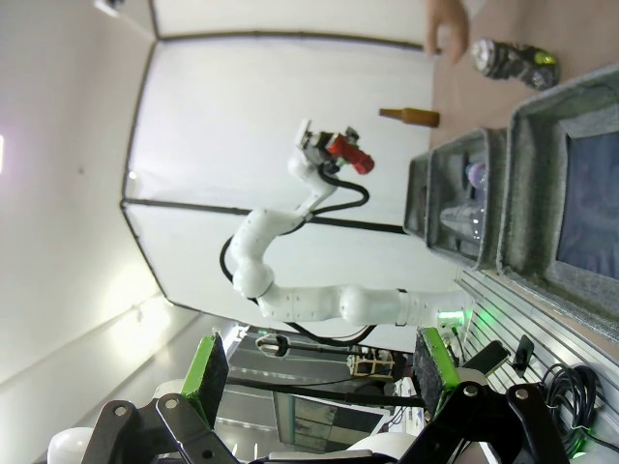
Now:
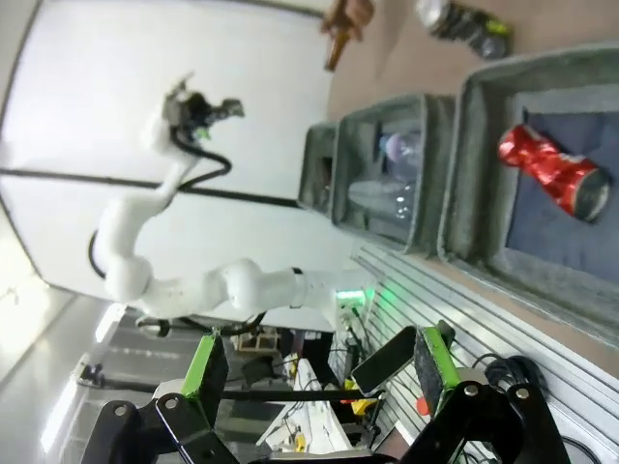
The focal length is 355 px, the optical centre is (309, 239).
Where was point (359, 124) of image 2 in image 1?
[448, 155]
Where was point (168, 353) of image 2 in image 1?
[285, 374]
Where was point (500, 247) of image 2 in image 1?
[552, 261]
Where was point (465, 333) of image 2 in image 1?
[542, 347]
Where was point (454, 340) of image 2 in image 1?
[532, 354]
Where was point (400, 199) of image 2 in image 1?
[476, 221]
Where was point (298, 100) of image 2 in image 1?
[405, 132]
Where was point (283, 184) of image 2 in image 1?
[393, 212]
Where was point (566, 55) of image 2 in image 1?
[577, 85]
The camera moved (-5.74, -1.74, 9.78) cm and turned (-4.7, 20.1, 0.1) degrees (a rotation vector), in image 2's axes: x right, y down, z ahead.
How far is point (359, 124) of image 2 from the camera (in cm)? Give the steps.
Match in image 1: (448, 155)
Lens distortion: too large to triangulate
Depth by eye ≈ 67.3 cm
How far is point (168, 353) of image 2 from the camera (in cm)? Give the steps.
Match in image 1: (285, 374)
Lens distortion: too large to triangulate
Depth by eye ≈ 330.4 cm
